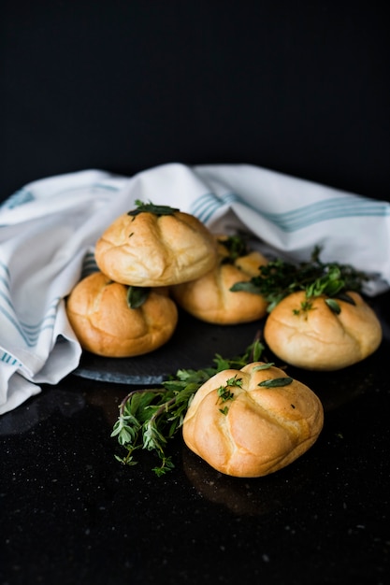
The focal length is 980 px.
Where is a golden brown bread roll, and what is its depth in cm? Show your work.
Pixel: (252, 420)
Edges: (182, 429), (323, 410)
Size in the image = sqrt((323 - 182)**2 + (429 - 410)**2) = 142 px
Real size ~ 9.3 cm
Depth = focal length * real size / size in the image = 980 * 9.3 / 142 = 64.2 cm
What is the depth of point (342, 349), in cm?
74.3
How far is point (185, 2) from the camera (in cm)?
86.6
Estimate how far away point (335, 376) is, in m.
0.77
